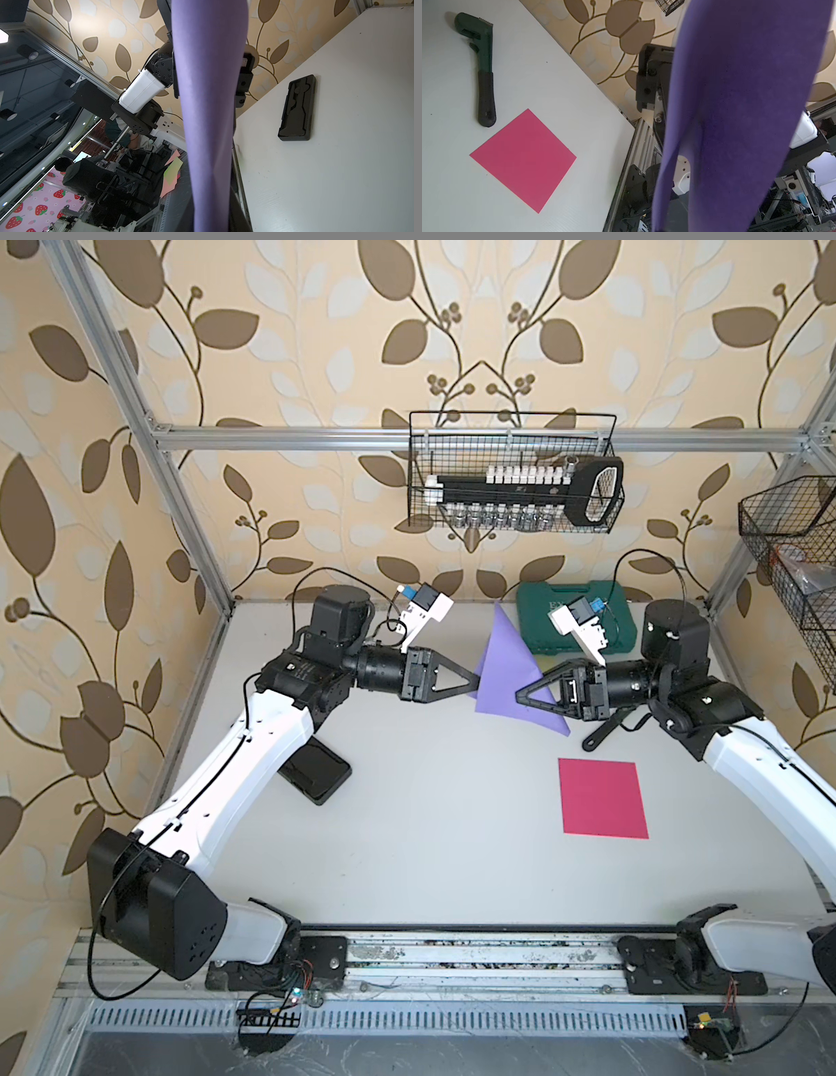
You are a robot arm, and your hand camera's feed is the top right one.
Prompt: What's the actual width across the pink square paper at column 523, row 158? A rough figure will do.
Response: 145 mm.

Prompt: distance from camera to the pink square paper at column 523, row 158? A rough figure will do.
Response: 425 mm.

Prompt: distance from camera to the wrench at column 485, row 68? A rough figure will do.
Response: 429 mm.

